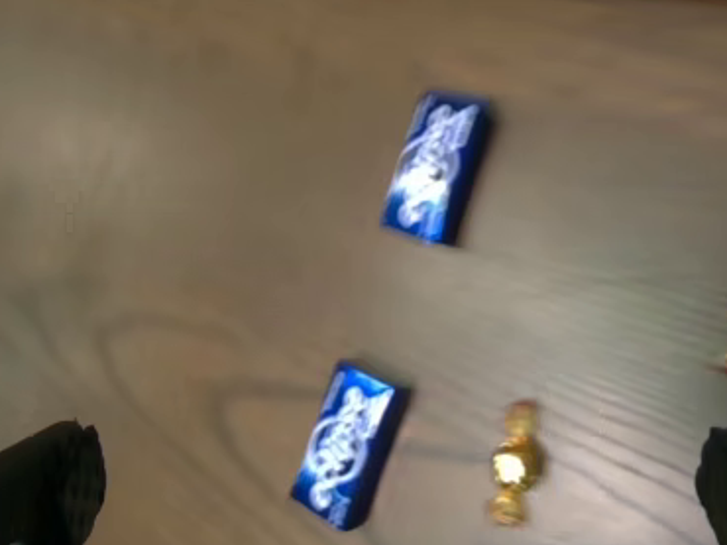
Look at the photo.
### If pixel rows were numbered from the bottom of the photo upward, which of the blue pack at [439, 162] or the gold foil-wrapped candy at [517, 457] would sit on a lower-numbered row?
The gold foil-wrapped candy

### Turn this photo upside down. Is the gold foil-wrapped candy at [517, 457] then to the right or left of the gripper?
Left

### If you push the gold foil-wrapped candy at [517, 457] sideways from its left side, as seen from the camera, does it move away from the gripper or toward the gripper?
Away from the gripper

